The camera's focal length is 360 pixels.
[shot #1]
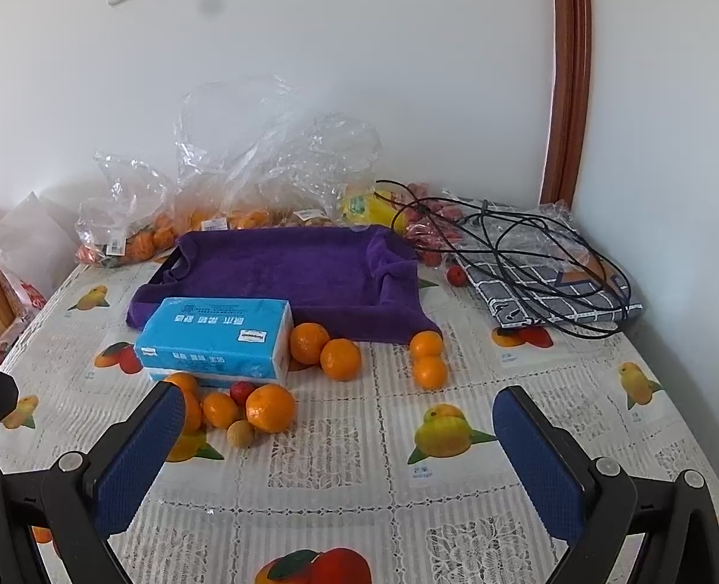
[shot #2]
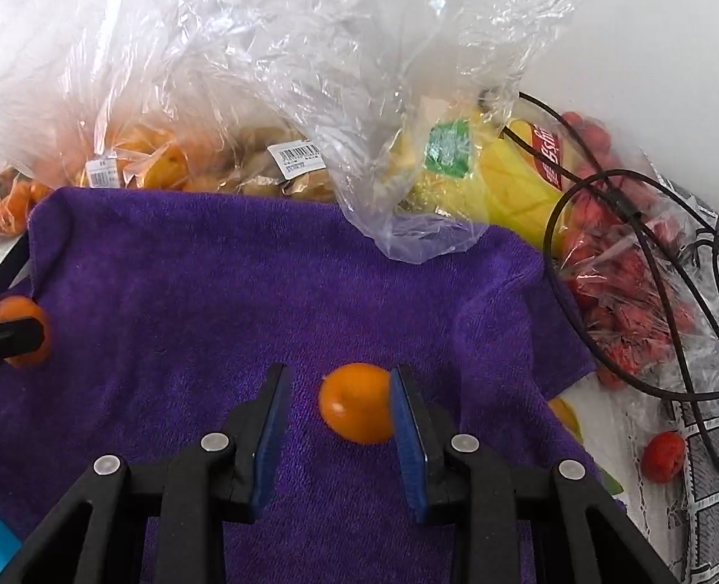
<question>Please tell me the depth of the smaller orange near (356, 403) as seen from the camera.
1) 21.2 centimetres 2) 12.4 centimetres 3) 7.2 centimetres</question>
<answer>2) 12.4 centimetres</answer>
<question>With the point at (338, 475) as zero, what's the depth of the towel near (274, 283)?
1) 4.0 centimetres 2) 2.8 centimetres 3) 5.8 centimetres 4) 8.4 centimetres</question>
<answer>3) 5.8 centimetres</answer>
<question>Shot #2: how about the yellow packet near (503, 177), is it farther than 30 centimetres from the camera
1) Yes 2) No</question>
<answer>2) No</answer>
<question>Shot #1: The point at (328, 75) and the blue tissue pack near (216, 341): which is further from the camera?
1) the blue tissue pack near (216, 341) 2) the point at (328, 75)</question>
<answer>2) the point at (328, 75)</answer>
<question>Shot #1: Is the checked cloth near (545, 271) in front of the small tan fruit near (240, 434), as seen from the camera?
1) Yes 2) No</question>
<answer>2) No</answer>
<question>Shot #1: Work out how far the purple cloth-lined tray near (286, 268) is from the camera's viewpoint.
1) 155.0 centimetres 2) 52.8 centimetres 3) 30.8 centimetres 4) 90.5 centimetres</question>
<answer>2) 52.8 centimetres</answer>
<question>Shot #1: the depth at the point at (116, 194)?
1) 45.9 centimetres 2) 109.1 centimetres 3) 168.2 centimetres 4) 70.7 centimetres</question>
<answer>1) 45.9 centimetres</answer>
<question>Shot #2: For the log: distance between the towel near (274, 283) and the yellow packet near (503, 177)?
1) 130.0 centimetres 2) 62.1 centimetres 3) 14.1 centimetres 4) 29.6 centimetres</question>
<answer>3) 14.1 centimetres</answer>
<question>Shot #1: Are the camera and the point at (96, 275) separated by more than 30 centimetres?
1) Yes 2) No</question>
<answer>1) Yes</answer>
